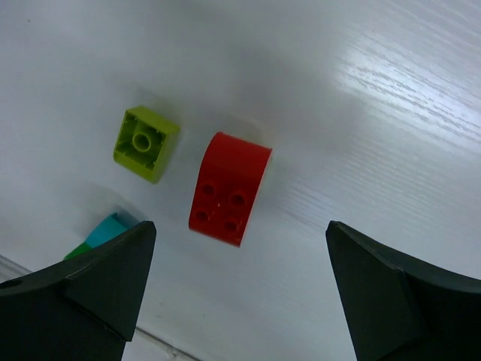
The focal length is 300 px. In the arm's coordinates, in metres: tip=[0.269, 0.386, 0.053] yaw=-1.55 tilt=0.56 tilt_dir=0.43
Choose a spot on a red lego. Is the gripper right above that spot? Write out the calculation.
Red lego: pixel (234, 163)
Going straight down, the gripper lands at: (244, 219)
Error right in the picture: about -0.005 m
Error up in the picture: about 0.030 m
Picture right, in the arm's axes = (cos(yaw), sin(yaw)) = (cos(-1.55), sin(-1.55)) = (0.021, -1.000)
Picture up, in the arm's axes = (-sin(yaw), cos(yaw)) = (1.000, 0.021)
Move = error right * picture right + error up * picture up = -0.005 * (0.021, -1.000) + 0.030 * (1.000, 0.021) = (0.030, 0.006) m
New position = tip + move = (0.269, 0.386) + (0.030, 0.006) = (0.299, 0.392) m
Length of the move = sqrt(0.030^2 + 0.006^2) = 0.031 m
Lined up (within 0.02 m)? 0.031 >= 0.02, so no
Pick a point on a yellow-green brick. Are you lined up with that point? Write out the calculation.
Yellow-green brick: pixel (147, 135)
Going straight down, the gripper lands at: (244, 219)
Error right in the picture: about -0.072 m
Error up in the picture: about 0.036 m
Picture right, in the arm's axes = (cos(yaw), sin(yaw)) = (cos(-1.55), sin(-1.55)) = (0.021, -1.000)
Picture up, in the arm's axes = (-sin(yaw), cos(yaw)) = (1.000, 0.021)
Move = error right * picture right + error up * picture up = -0.072 * (0.021, -1.000) + 0.036 * (1.000, 0.021) = (0.034, 0.073) m
New position = tip + move = (0.269, 0.386) + (0.034, 0.073) = (0.303, 0.459) m
Length of the move = sqrt(0.034^2 + 0.073^2) = 0.081 m
Lined up (within 0.02 m)? 0.081 >= 0.02, so no
